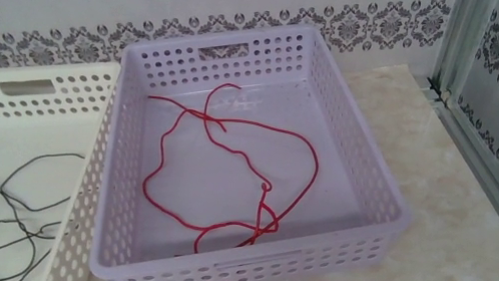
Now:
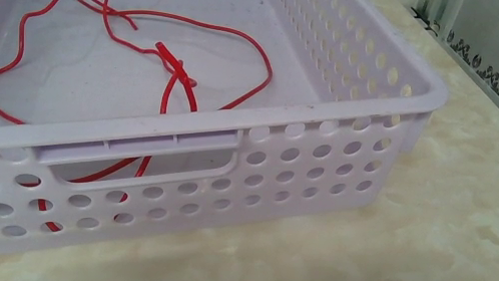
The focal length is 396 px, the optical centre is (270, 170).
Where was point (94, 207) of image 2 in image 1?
[230, 276]
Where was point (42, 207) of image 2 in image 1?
[207, 278]
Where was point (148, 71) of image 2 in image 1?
[238, 168]
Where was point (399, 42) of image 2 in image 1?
[388, 178]
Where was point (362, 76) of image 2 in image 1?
[372, 185]
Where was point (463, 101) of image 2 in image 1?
[452, 178]
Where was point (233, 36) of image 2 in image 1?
[291, 131]
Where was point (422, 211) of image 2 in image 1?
[411, 265]
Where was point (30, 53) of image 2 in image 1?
[164, 158]
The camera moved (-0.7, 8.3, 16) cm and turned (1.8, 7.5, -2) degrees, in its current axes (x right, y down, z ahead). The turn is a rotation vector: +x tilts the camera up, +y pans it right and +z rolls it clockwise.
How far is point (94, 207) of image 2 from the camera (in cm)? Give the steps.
Match in image 1: (230, 276)
Lens distortion: small
Without the rotation = (230, 276) rotated by (-1.8, -7.5, 2) degrees = (172, 290)
Shift in y = 290 - 207 = 83 px
Pixels from centre = 290 - 170 = 120 px
Depth = (focal length * move down - pixels from centre * move ahead) / shift = (396 * 8.3 - 120 * 16) / 83 = (3286.8 - 1920) / 83 = 1366.8 / 83 = 16.5 cm
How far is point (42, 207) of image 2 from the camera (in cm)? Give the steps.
Match in image 1: (207, 278)
Lens distortion: small
Without the rotation = (207, 278) rotated by (-1.8, -7.5, 2) degrees = (147, 292)
Shift in x = 147 - 42 = 105 px
Pixels from centre = 147 - 270 = -123 px
Depth = (focal length * move right - pixels from centre * move ahead) / shift = (396 * (-0.7) - (-123) * 16) / 105 = (-277.2 - (-1968)) / 105 = 1690.8 / 105 = 16.1 cm
